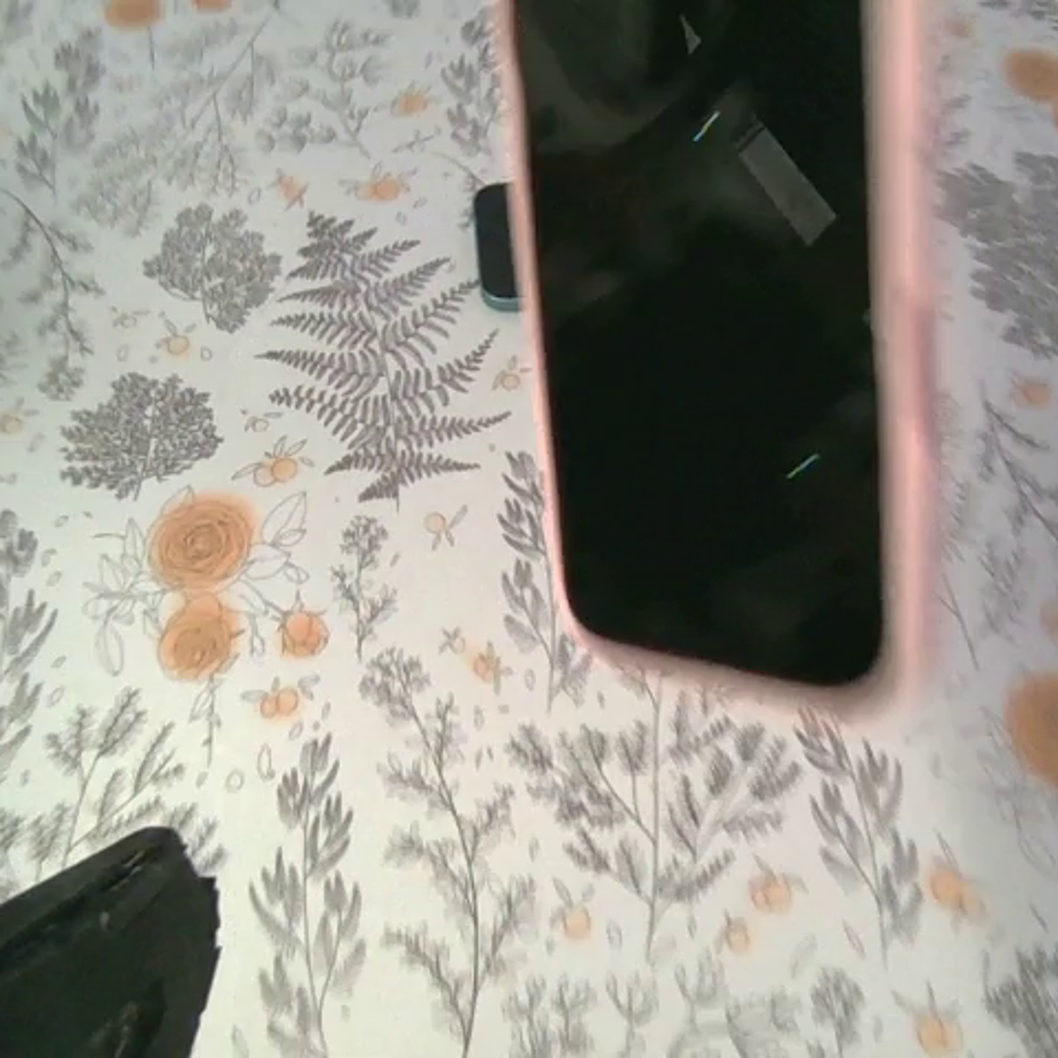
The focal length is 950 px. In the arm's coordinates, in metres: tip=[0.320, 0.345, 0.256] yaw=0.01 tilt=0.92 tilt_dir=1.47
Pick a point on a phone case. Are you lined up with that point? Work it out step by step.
Phone case: pixel (904, 100)
Spot straight below the gripper: (576, 970)
Error right in the image ≈ 0.029 m
Error up in the image ≈ 0.091 m
Image right, in the arm's axes = (cos(yaw), sin(yaw)) = (cos(0.01), sin(0.01)) = (1.000, 0.010)
Image up, in the arm's axes = (-sin(yaw), cos(yaw)) = (-0.010, 1.000)
Move = error right · image right + error up · image up = 0.029 · (1.000, 0.010) + 0.091 · (-0.010, 1.000) = (0.028, 0.091) m
Goal = tip + move = (0.320, 0.345) + (0.028, 0.091) = (0.348, 0.436) m
Distance to move = √(0.028² + 0.091²) = 0.095 m
Lined up (within 0.02 m)? 0.095 ≥ 0.02, so no
